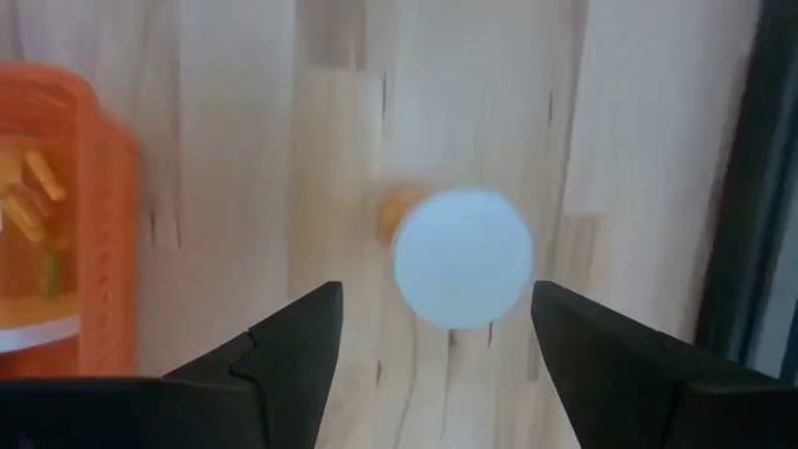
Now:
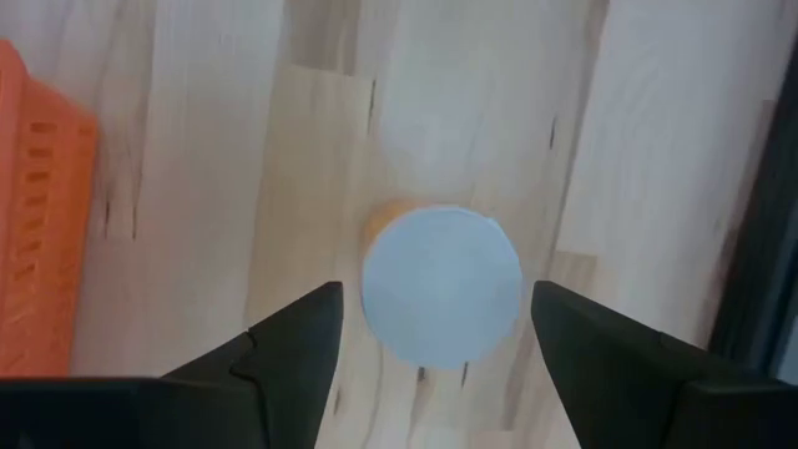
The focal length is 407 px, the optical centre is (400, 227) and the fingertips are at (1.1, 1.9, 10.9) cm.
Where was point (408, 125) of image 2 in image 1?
[418, 114]
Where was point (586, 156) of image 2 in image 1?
[583, 125]
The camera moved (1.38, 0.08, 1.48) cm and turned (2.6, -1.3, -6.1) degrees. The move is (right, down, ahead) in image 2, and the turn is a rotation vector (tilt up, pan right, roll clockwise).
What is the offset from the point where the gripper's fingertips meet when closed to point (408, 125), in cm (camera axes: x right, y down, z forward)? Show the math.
Same point in image 1: (418, 114)
Lens distortion: small
Corrected for the turn = (418, 114) rotated by (-2.6, 1.3, 6.1) degrees = (438, 136)
Disparity in x = 438 - 408 = 30 px
Pixels from centre = 438 - 400 = 38 px
Depth = (focal length * move right - pixels from centre * move ahead) / disparity = (407 * 1.38 - 38 * 1.48) / 30 = (561.66 - 56.24) / 30 = 505.42 / 30 = 16.8 cm
Right of the camera = (x - centre x) * depth / focal length = (408 - 400) * 16.8 / 407 = 0.3 cm
Down from the camera = (y - centre y) * depth / focal length = (125 - 227) * 16.8 / 407 = -4.2 cm
From the fingertips = (right, down, depth) - fingertips = (0.3, -4.2, 16.8) - (1.1, 1.9, 10.9) = (-0.8, -6.1, 5.9) cm
Between the fingers? no
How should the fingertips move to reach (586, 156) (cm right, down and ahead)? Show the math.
Same point in image 1: (583, 125)
Lens distortion: small
Corrected for the turn = (583, 125) rotated by (-2.6, 1.3, 6.1) degrees = (601, 164)
Disparity in x = 601 - 586 = 15 px
Pixels from centre = 601 - 400 = 201 px
Depth = (focal length * move right - pixels from centre * move ahead) / disparity = (407 * 1.38 - 201 * 1.48) / 15 = (561.66 - 297.48) / 15 = 264.18 / 15 = 17.6 cm
Right of the camera = (x - centre x) * depth / focal length = (586 - 400) * 17.6 / 407 = 8.0 cm
Down from the camera = (y - centre y) * depth / focal length = (156 - 227) * 17.6 / 407 = -3.1 cm
From the fingertips = (right, down, depth) - fingertips = (8.0, -3.1, 17.6) - (1.1, 1.9, 10.9) = (6.9, -5.0, 6.7) cm
Between the fingers? no
